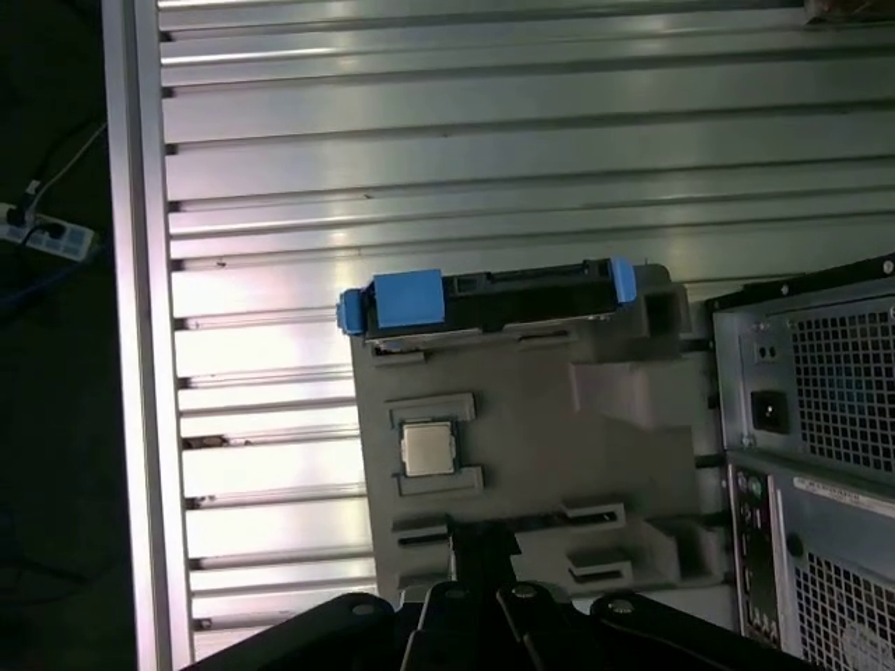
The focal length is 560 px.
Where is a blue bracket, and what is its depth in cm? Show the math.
Pixel: (623, 271)
Endpoints: (620, 257), (629, 303)
Size in the image = sqrt((629 - 620)^2 + (303 - 257)^2) = 47 px
True size: about 1.8 cm
Depth = focal length * true size / size in the image = 560 * 1.8 / 47 = 21.4 cm
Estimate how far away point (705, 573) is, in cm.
32.8
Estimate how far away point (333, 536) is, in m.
0.366
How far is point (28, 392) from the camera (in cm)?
115.4
